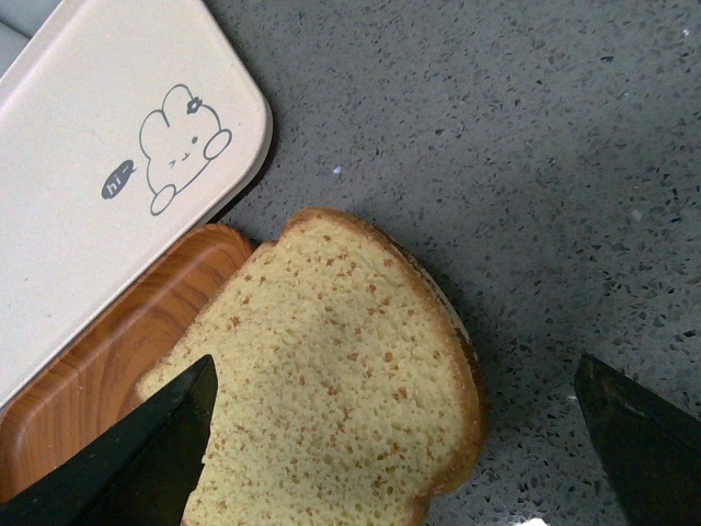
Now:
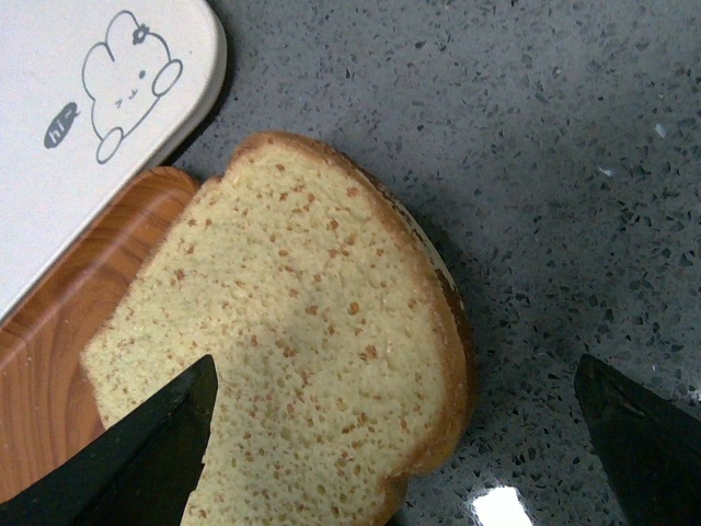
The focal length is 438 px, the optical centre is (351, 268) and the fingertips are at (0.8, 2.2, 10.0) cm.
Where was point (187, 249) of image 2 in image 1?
[243, 300]
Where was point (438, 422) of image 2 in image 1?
[457, 452]
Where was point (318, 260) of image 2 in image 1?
[358, 316]
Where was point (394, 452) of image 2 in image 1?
[421, 475]
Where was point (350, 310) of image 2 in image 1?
[385, 358]
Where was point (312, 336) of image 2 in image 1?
[353, 379]
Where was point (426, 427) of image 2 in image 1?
[447, 456]
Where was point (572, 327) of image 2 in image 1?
[566, 374]
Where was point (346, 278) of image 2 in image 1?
[382, 332]
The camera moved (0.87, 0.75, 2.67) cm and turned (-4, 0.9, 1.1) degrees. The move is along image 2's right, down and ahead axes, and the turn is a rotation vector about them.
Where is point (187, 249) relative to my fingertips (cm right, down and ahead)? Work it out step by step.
Same point in image 1: (243, 300)
Lens distortion: small
Without the rotation = (243, 300) rotated by (4, -0.9, -1.1) degrees = (236, 272)
Parallax in x = 236 - 187 = 49 px
Pixels from centre = 236 - 351 = -115 px
Depth = (focal length * move right - pixels from centre * move ahead) / parallax = (438 * 0.87 - (-115) * 2.67) / 49 = (381.06 - (-307.05)) / 49 = 688.11 / 49 = 14.0 cm
Right of the camera = (x - centre x) * depth / focal length = (187 - 351) * 14.0 / 438 = -5.2 cm
Down from the camera = (y - centre y) * depth / focal length = (249 - 268) * 14.0 / 438 = -0.6 cm
Offset = (right, down, depth) - fingertips = (-5.2, -0.6, 14.0) - (0.8, 2.2, 10.0) = (-6.0, -2.8, 4.0) cm
Between the fingers? no
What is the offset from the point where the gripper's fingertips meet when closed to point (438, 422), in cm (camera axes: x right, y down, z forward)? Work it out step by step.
Same point in image 1: (457, 452)
Lens distortion: small
Without the rotation = (457, 452) rotated by (4, -0.9, -1.1) degrees = (450, 414)
Parallax in x = 450 - 438 = 12 px
Pixels from centre = 450 - 351 = 99 px
Depth = (focal length * move right - pixels from centre * move ahead) / parallax = (438 * 0.87 - 99 * 2.67) / 12 = (381.06 - 264.33) / 12 = 116.73 / 12 = 9.7 cm
Right of the camera = (x - centre x) * depth / focal length = (438 - 351) * 9.7 / 438 = 1.9 cm
Down from the camera = (y - centre y) * depth / focal length = (422 - 268) * 9.7 / 438 = 3.4 cm
Offset = (right, down, depth) - fingertips = (1.9, 3.4, 9.7) - (0.8, 2.2, 10.0) = (1.1, 1.2, -0.3) cm
Between the fingers? yes
